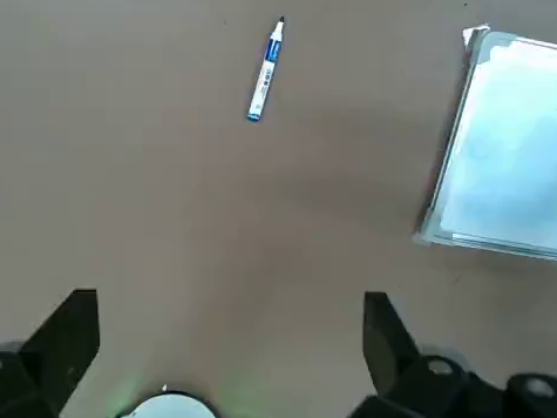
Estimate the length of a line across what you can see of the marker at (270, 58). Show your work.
Actual size ≈ 13.6 cm
Edges: (253, 120), (282, 17)
Size in pixels = √((282 − 253)² + (120 − 17)²) = 107 px
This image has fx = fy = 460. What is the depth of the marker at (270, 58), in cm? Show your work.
Depth = focal length × actual size / size in pixels = 460 × 13.6 / 107 = 58.5 cm
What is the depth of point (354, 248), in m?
0.654
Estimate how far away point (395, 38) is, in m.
0.590
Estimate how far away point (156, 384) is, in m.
0.692
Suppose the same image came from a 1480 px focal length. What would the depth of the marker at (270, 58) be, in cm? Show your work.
Depth = focal length × actual size / size in pixels = 1480 × 13.6 / 107 = 188.1 cm
